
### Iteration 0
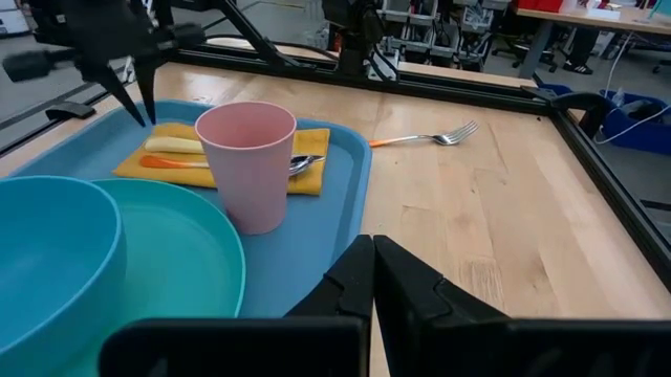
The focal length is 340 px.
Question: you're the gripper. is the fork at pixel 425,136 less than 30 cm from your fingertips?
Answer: No


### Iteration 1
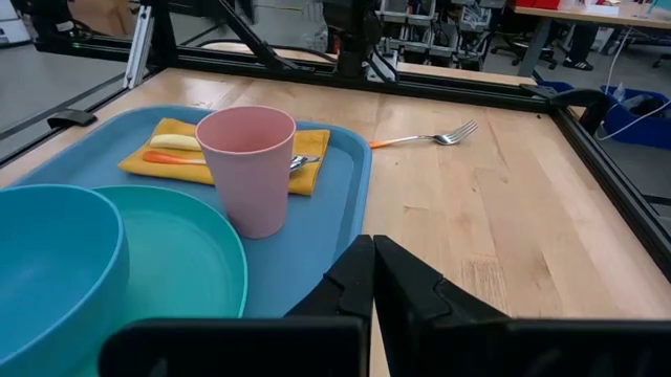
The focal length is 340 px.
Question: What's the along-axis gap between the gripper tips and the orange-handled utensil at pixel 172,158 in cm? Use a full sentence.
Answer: Along the tool axis, the orange-handled utensil at pixel 172,158 sits beyond the tool tip by 30.2 cm.


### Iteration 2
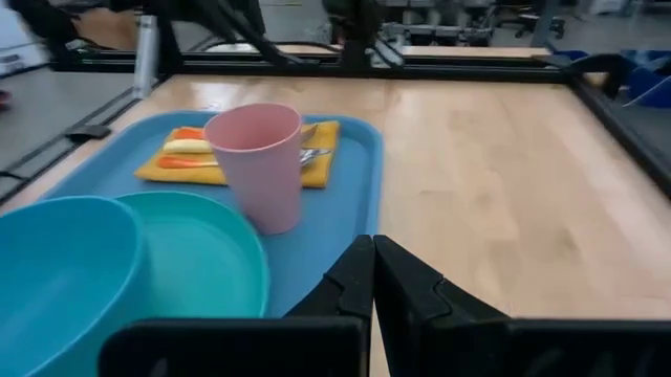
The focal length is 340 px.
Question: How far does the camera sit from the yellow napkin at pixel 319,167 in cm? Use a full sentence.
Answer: Looking through the camera, the yellow napkin at pixel 319,167 is about 39.9 cm away.

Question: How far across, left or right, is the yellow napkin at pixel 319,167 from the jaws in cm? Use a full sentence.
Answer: The sideways correction needed to align the end effector with the yellow napkin at pixel 319,167 is 3.2 cm to the left.

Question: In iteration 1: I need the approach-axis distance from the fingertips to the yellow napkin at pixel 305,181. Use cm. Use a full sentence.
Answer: The gripper's remaining advance to be level with the yellow napkin at pixel 305,181 is 27.3 cm.

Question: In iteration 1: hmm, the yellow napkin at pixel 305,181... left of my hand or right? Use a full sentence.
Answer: For alignment with the yellow napkin at pixel 305,181, the direction of travel is left.

